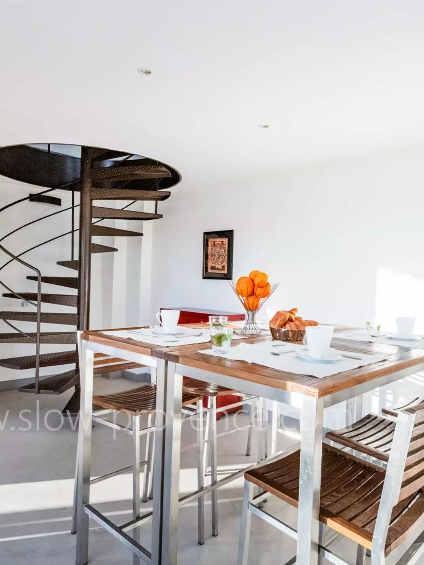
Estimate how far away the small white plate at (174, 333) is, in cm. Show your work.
Endpoints: (148, 330), (185, 330)
Physical size ≈ 17.4 cm
Apparent size = 185 - 148 = 37 px
Focal length ≈ 420 px
Distance from the camera = focal length * physical size / apparent size = 420 * 17.4 / 37 = 197.5 cm
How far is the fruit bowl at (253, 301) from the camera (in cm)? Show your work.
Endpoints: (254, 270), (254, 335)
Physical size ≈ 32.3 cm
Apparent size = 335 - 270 = 65 px
Distance from the camera = focal length * physical size / apparent size = 420 * 32.3 / 65 = 208.7 cm
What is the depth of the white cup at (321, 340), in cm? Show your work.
Endpoints: (319, 325), (319, 359)
Physical size ≈ 11.3 cm
Apparent size = 359 - 325 = 34 px
Distance from the camera = focal length * physical size / apparent size = 420 * 11.3 / 34 = 139.6 cm
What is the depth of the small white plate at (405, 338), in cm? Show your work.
Endpoints: (385, 337), (422, 339)
Physical size ≈ 17.3 cm
Apparent size = sqrt((422 - 385)^2 + (339 - 337)^2) = 37 px
Distance from the camera = focal length * physical size / apparent size = 420 * 17.3 / 37 = 196.4 cm
